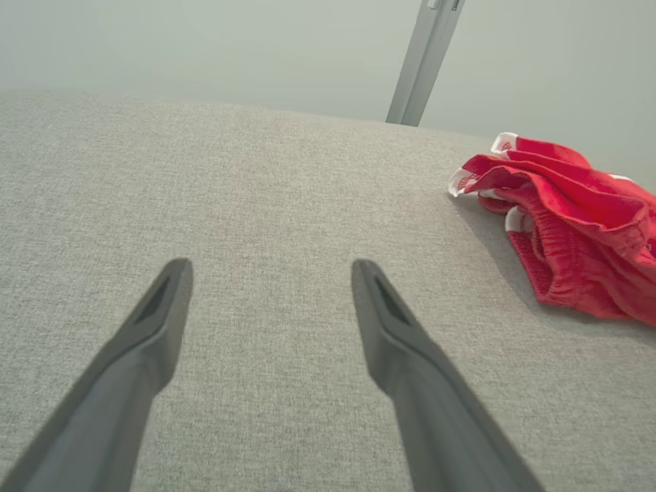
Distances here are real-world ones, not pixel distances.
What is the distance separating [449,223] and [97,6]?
24.92 inches

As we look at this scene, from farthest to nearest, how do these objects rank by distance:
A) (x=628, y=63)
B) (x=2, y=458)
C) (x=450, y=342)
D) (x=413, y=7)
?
(x=628, y=63), (x=413, y=7), (x=450, y=342), (x=2, y=458)

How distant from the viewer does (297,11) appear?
2.113 feet

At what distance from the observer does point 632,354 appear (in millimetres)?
248

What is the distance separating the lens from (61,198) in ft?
0.76

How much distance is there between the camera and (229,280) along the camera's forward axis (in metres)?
0.21

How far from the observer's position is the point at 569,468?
189mm

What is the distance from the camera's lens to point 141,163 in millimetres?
282

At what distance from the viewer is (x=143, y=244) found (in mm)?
219

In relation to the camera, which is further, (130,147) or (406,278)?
(130,147)

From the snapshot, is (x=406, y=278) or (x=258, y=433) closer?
(x=258, y=433)

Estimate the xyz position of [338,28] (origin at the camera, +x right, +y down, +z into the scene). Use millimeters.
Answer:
(17, -360, 674)

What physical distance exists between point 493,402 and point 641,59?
0.87 m

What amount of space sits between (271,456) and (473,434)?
113 millimetres

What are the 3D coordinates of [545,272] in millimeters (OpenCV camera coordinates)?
(134, 17, 270)

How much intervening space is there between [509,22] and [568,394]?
691 mm

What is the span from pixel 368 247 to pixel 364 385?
9.6 centimetres

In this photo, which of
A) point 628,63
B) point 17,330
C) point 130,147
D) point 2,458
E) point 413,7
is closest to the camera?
point 2,458

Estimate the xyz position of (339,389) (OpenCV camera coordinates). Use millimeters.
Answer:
(5, 66, 185)

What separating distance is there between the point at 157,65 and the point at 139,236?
0.56 metres

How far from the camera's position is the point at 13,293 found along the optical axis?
174mm

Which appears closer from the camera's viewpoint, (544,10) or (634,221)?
(634,221)

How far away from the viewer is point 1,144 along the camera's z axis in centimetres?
26.9
